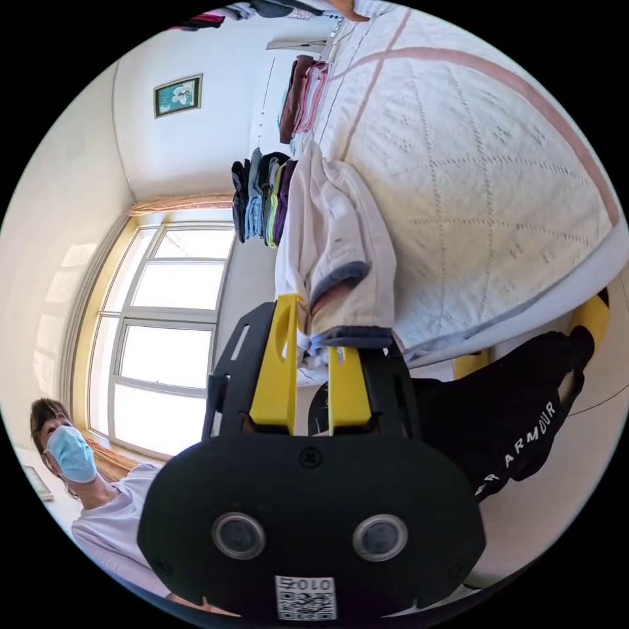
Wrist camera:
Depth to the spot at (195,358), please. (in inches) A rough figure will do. Approx. 59 inches.
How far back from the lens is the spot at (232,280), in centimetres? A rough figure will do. Approx. 160 centimetres.
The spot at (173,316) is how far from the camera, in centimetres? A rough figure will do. Approx. 153 centimetres.
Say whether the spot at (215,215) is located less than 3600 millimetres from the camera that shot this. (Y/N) Y.
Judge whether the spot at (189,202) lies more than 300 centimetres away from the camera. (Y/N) N.
